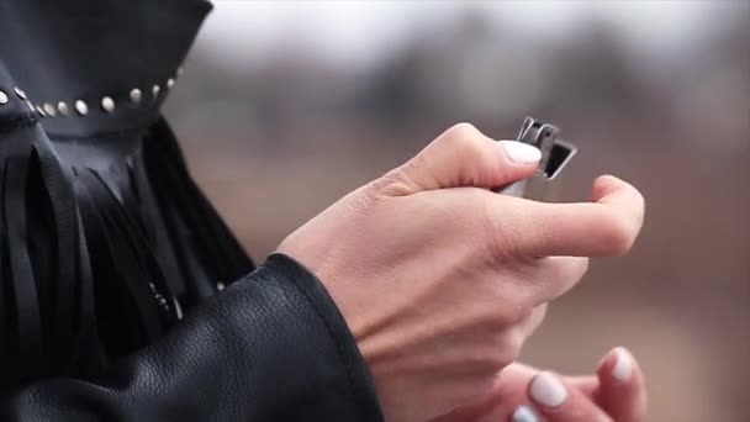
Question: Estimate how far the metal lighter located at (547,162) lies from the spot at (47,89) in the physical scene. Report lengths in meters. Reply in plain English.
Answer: The vector from the spot at (47,89) to the metal lighter located at (547,162) has a length of 0.187 metres.

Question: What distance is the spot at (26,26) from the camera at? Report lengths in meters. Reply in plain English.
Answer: In this image, the depth of the spot at (26,26) is roughly 0.551 metres.

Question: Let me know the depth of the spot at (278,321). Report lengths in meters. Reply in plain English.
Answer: The image puts the spot at (278,321) at a depth of 0.515 metres.

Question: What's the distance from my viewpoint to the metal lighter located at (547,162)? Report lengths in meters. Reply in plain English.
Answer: Looking through the camera, the metal lighter located at (547,162) is about 0.557 metres away.

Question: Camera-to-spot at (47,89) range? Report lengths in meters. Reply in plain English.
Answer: From where the picture was taken, the spot at (47,89) is about 0.557 metres away.

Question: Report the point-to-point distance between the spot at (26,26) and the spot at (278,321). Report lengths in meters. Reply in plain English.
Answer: The segment joining the spot at (26,26) and the spot at (278,321) has a length of 0.146 metres.

